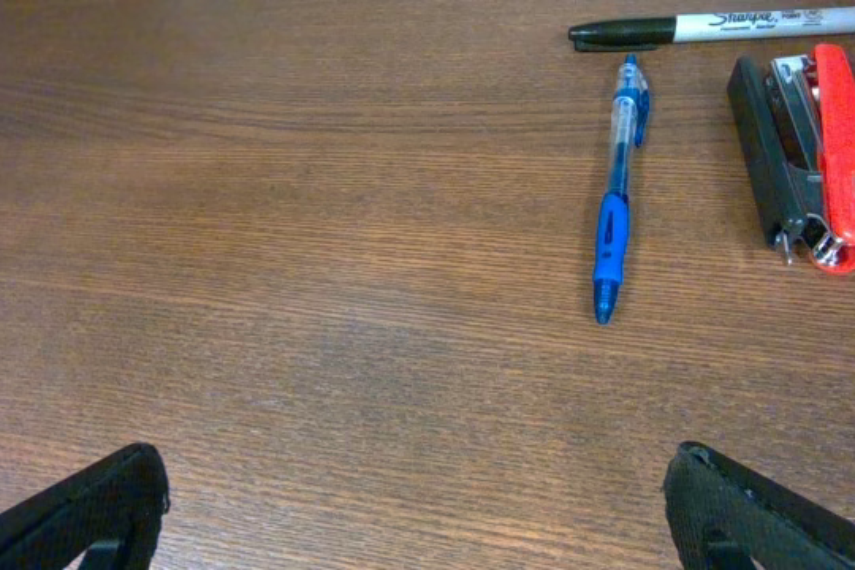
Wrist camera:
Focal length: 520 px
* **alignment offset from the gripper axis to the blue pen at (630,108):** right: 9.5 centimeters, up: 4.3 centimeters
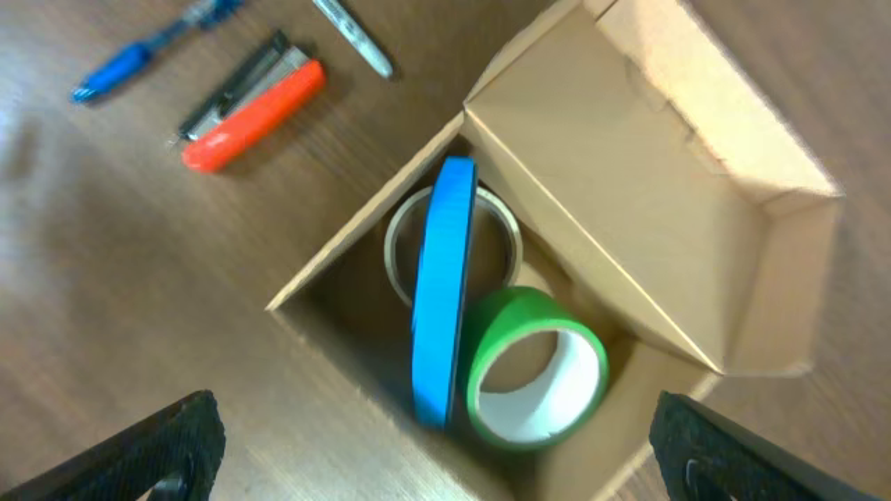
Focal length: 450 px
* **alignment offset from the gripper axis to the blue pen:** left: 21.7 centimeters, up: 5.0 centimeters
